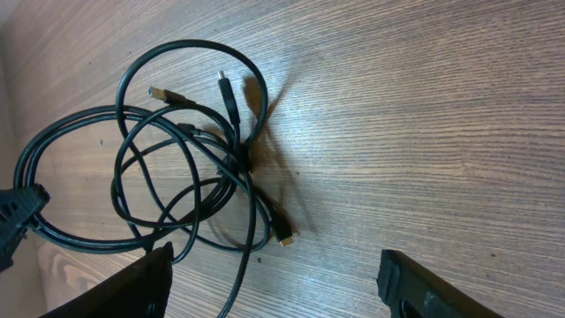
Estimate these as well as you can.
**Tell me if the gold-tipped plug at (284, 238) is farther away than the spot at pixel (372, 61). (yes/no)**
yes

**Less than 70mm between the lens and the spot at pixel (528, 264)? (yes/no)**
no

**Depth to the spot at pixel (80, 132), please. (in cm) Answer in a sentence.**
The camera sees the spot at pixel (80, 132) at a depth of 52.4cm.

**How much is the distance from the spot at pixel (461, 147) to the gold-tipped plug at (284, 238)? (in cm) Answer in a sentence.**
A string stretched from the spot at pixel (461, 147) to the gold-tipped plug at (284, 238) would measure 16.4cm.

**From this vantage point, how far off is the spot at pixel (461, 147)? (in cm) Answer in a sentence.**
The spot at pixel (461, 147) has a depth from the camera of 18.6cm.

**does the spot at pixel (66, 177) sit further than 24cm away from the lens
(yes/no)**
yes

